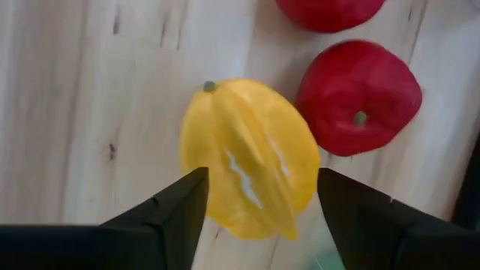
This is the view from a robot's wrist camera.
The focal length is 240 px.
Name the side of the dark red wrinkled fruit at (358, 102) where the yellow fruit at (247, 139) is, left or right. Left.
If the dark red wrinkled fruit at (358, 102) tows the yellow fruit at (247, 139) behind it, which way is the pair heading in the image, right or left? Right.
